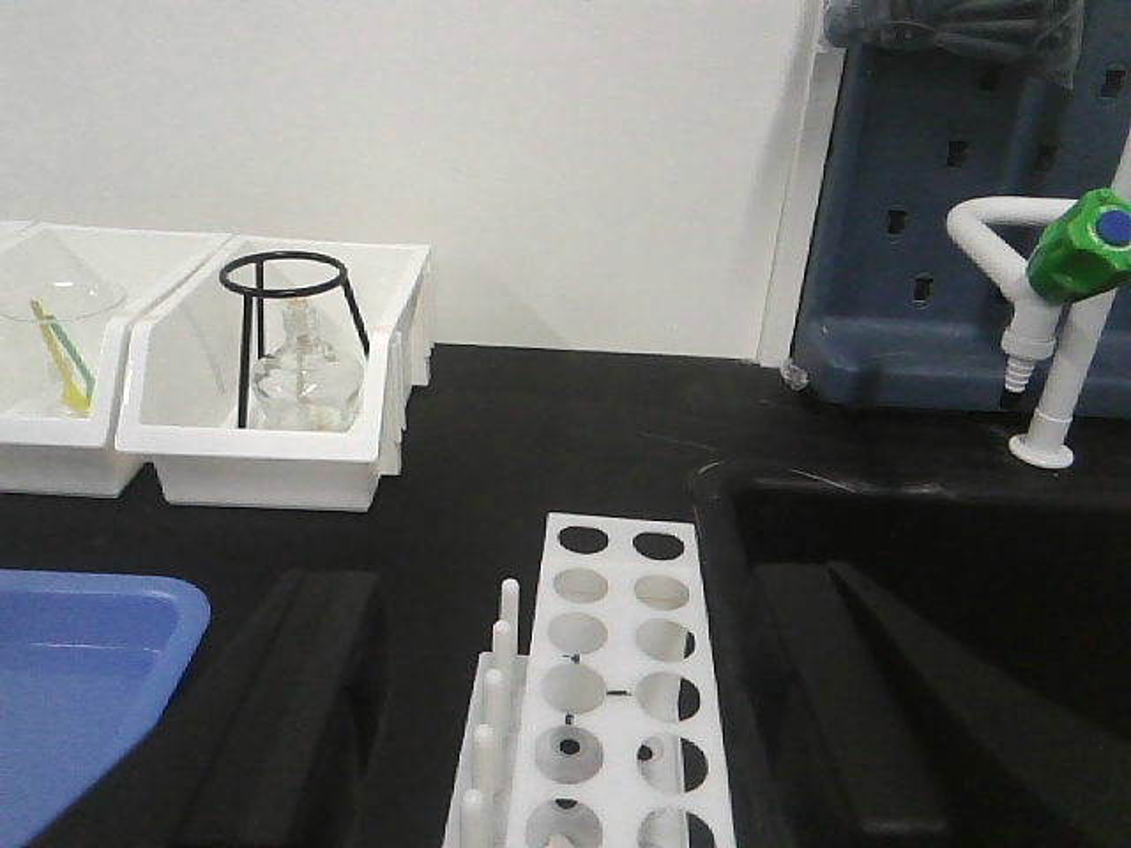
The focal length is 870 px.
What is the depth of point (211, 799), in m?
0.073
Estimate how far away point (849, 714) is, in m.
0.087
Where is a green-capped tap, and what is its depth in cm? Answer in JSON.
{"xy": [1082, 260], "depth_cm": 39.7}
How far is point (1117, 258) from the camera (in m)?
0.389
